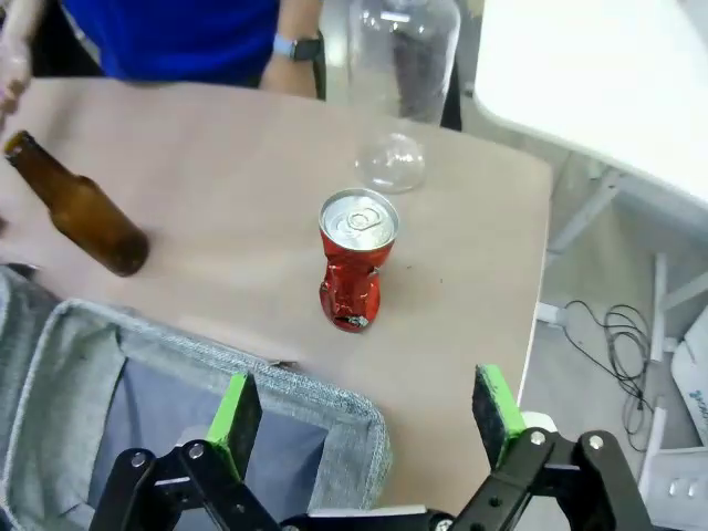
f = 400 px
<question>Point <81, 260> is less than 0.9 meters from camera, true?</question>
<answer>yes</answer>
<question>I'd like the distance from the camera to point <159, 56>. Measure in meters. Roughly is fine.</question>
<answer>around 0.44 meters</answer>
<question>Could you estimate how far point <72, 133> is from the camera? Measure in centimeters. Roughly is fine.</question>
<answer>around 45 centimeters</answer>
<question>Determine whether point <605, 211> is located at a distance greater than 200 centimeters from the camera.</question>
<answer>no</answer>
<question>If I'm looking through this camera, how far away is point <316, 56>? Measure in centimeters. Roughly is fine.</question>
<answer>around 49 centimeters</answer>
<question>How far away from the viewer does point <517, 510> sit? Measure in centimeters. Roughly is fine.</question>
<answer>around 7 centimeters</answer>
